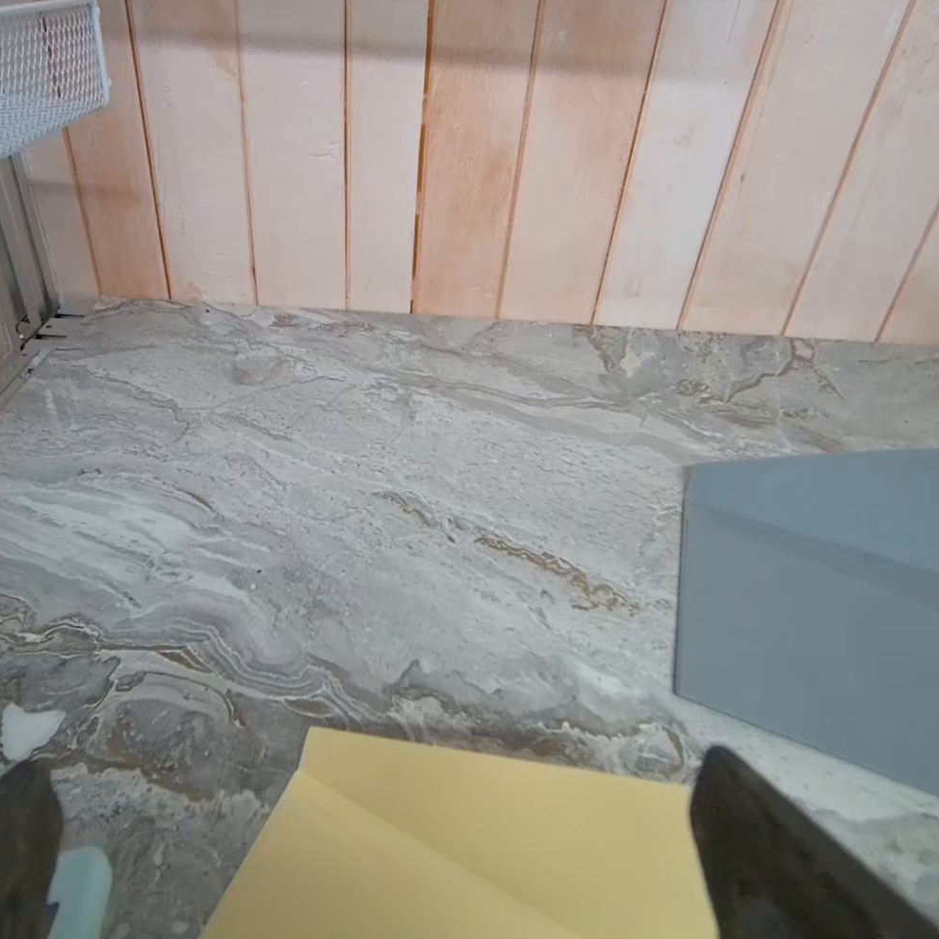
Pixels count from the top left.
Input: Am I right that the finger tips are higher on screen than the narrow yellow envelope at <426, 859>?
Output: yes
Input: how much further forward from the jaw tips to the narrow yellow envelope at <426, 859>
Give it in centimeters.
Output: 5.1 cm
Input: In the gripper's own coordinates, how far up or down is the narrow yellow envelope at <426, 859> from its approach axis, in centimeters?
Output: down 10.5 cm
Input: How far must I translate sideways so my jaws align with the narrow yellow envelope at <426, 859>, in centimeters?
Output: right 1.5 cm
